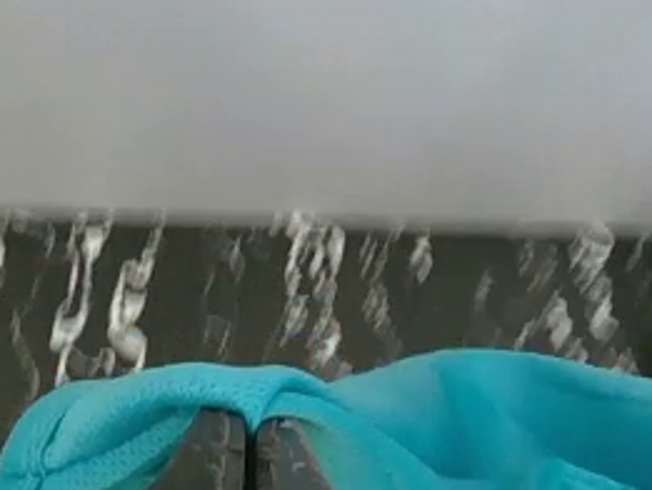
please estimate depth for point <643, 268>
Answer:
~75.0 cm
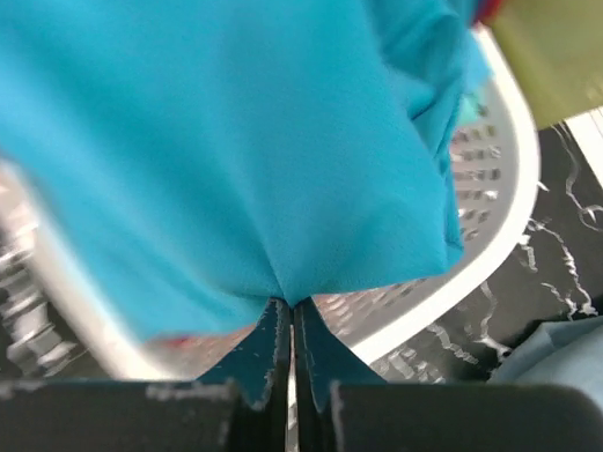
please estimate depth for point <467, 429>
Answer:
~3.1 cm
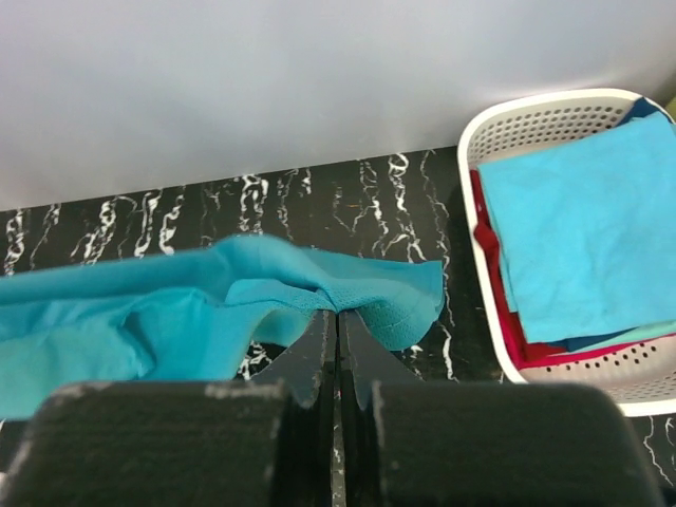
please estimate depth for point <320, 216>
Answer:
~57.9 cm
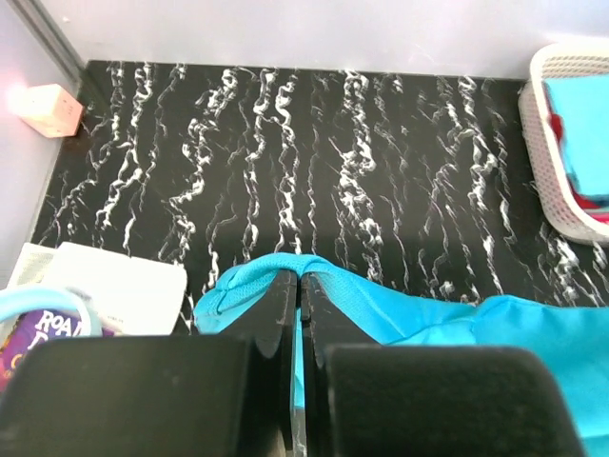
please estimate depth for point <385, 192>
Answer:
~61.2 cm
